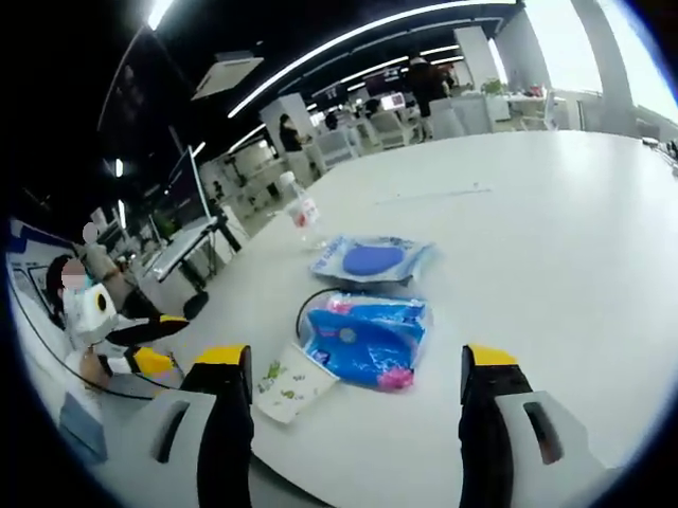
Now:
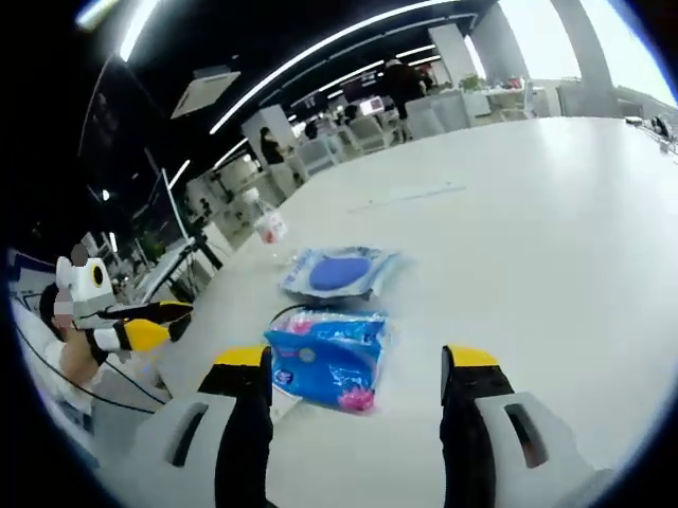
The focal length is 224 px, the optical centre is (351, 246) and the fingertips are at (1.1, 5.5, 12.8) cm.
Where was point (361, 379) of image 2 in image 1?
[400, 360]
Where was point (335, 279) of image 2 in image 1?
[369, 266]
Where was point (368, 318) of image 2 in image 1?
[407, 302]
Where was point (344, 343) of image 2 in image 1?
[388, 324]
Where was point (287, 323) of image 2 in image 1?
[326, 303]
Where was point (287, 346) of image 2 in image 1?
[328, 326]
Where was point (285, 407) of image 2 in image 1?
[323, 387]
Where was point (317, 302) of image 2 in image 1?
[352, 286]
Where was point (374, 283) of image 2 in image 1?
[413, 270]
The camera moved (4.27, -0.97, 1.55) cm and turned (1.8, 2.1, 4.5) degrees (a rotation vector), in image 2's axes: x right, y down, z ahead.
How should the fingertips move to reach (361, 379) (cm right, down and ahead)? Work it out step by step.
Match in image 1: (400, 360)
Lens distortion: too large to triangulate
Estimated depth ≈ 18.5 cm
Right of the camera ≈ 1.0 cm
Down from the camera ≈ 12.6 cm
From the fingertips = (right, down, depth) - fingertips = (1.0, 12.6, 18.5) - (1.1, 5.5, 12.8) = (-0.1, 7.1, 5.7) cm
Between the fingers? no
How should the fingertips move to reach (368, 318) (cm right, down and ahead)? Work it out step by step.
Match in image 1: (407, 302)
Lens distortion: too large to triangulate
Estimated depth ≈ 23.7 cm
Right of the camera ≈ 1.8 cm
Down from the camera ≈ 7.8 cm
From the fingertips = (right, down, depth) - fingertips = (1.8, 7.8, 23.7) - (1.1, 5.5, 12.8) = (0.7, 2.3, 10.9) cm
Between the fingers? no
